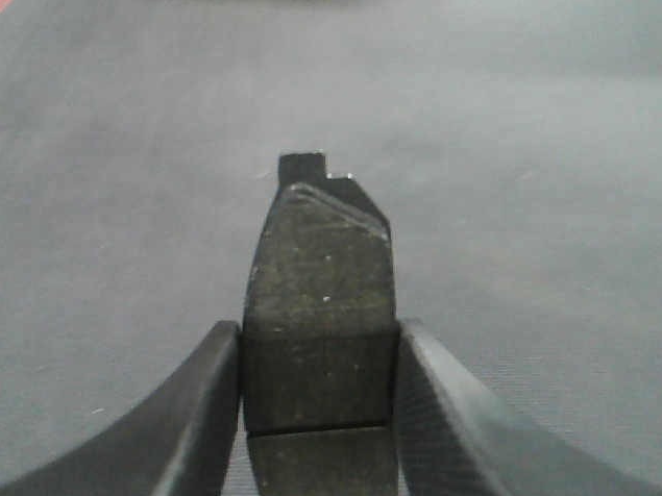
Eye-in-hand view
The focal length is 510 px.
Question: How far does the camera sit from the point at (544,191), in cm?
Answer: 51.5 cm

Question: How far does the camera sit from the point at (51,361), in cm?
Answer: 35.0 cm

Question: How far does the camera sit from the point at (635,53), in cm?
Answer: 74.6 cm

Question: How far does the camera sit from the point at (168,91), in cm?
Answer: 57.2 cm

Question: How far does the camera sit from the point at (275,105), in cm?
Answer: 57.4 cm

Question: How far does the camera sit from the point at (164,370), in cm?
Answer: 35.3 cm

